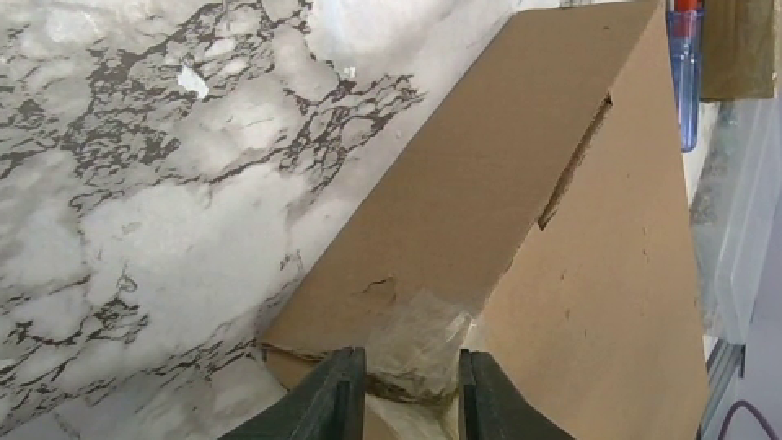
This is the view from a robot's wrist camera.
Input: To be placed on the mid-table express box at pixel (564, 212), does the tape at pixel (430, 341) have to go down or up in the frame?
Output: up
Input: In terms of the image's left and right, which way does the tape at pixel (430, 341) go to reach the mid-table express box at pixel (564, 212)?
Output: right
